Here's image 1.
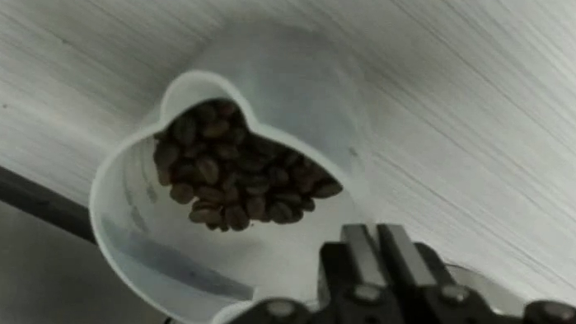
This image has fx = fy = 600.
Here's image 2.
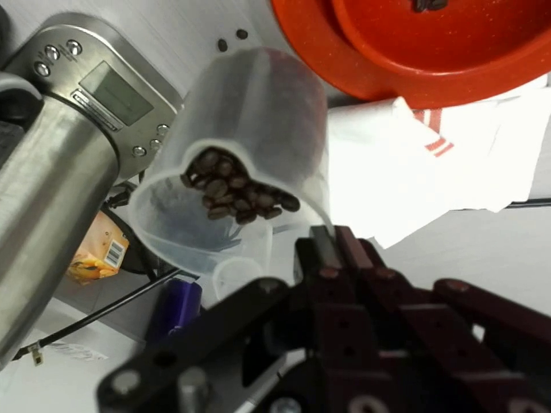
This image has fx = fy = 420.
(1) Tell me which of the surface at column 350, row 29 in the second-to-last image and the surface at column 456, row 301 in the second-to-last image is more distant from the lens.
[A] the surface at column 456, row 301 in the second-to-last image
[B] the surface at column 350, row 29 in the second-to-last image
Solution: B
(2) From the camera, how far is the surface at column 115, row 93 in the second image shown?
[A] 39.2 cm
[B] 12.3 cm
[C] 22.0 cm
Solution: A
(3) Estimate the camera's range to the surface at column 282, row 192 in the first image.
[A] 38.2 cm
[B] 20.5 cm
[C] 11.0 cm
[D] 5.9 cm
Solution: B
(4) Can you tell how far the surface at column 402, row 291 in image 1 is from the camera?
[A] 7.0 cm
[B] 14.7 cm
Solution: B
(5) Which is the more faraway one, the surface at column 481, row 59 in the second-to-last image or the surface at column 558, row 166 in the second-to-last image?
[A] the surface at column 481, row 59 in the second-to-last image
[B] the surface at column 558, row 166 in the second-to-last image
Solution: B
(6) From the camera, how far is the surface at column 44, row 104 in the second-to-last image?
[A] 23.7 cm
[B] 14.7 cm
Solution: A
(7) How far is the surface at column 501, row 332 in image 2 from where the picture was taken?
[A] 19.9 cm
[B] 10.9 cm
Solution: B
